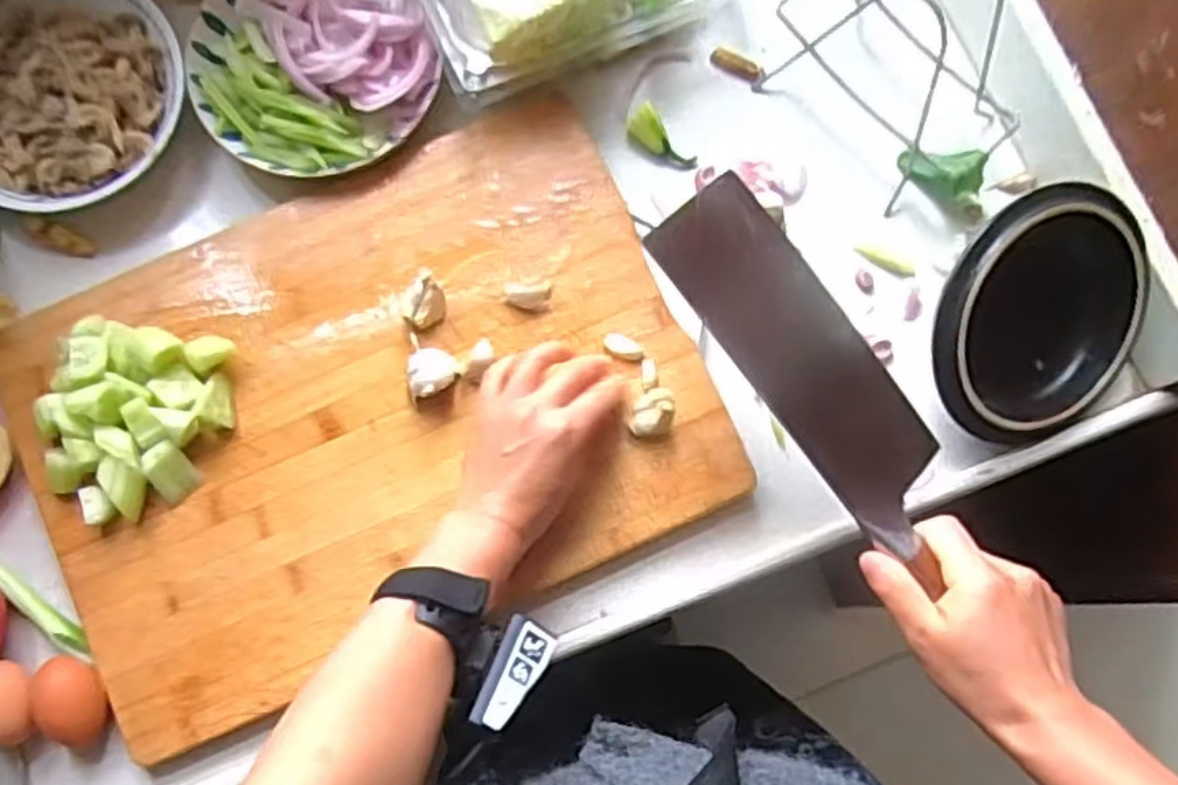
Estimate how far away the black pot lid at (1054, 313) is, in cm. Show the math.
Edge pixels: (1041, 186), (1039, 440)
Real size: about 16.4 cm
Size in the image = sqrt((1041 - 1039)^2 + (440 - 186)^2) = 254 px
Focal length: about 820 px
Depth = focal length * real size / size in the image = 820 * 16.4 / 254 = 52.9 cm
